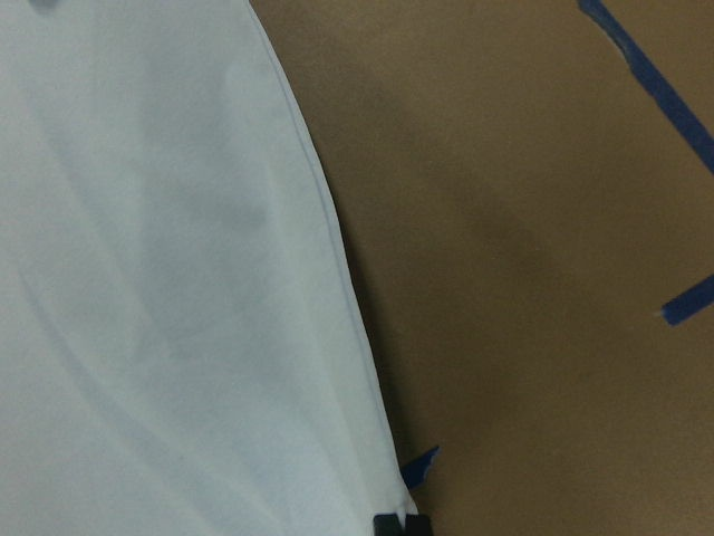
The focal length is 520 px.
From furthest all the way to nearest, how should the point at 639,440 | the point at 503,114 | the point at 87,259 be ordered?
the point at 87,259 > the point at 503,114 > the point at 639,440

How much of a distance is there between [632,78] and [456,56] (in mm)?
84

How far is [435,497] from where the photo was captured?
0.792ft

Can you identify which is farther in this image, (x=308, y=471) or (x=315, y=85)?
(x=315, y=85)

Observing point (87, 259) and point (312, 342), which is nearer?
point (312, 342)

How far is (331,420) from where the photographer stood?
0.233 metres

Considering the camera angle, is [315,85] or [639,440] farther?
[315,85]

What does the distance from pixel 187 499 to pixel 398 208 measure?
180 mm

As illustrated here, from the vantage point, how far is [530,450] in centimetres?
23.7

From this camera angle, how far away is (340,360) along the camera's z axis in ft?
0.750

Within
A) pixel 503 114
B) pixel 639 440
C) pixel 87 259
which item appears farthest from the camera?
pixel 87 259

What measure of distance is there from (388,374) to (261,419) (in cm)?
6.8

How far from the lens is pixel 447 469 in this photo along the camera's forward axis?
0.794ft

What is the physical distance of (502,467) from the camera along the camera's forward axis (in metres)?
0.239

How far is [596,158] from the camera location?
9.62 inches

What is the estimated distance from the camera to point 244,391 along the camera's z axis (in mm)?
261

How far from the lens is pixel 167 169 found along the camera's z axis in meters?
0.280

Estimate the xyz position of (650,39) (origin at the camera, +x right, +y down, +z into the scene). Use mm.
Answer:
(140, -108, 245)

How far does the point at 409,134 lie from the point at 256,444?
173 millimetres

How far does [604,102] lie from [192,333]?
23.5cm

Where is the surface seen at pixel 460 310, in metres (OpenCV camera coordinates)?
(0.049, 0.021, 0.248)

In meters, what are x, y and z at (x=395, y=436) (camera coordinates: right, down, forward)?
(0.018, 0.081, 0.246)

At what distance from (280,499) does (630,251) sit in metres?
0.201
